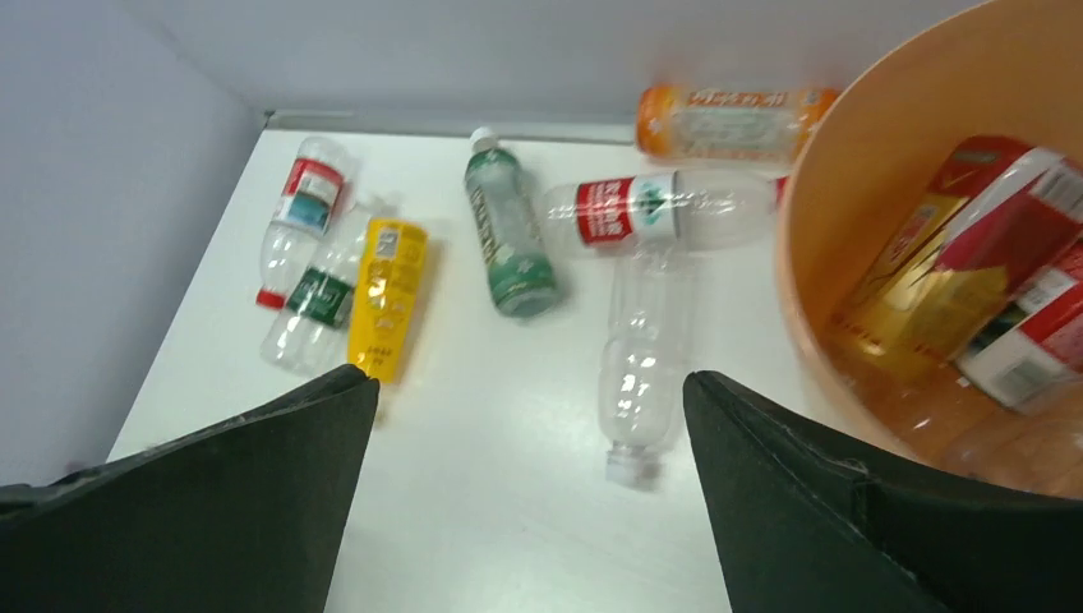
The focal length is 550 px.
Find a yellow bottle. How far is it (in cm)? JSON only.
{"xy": [396, 242], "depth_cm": 57.9}
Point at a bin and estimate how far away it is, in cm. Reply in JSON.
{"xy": [980, 79], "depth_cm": 26.7}
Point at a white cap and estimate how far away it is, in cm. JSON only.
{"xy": [483, 139], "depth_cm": 60.3}
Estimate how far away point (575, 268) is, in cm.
55.7
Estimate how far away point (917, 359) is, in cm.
30.9
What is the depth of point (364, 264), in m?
0.58
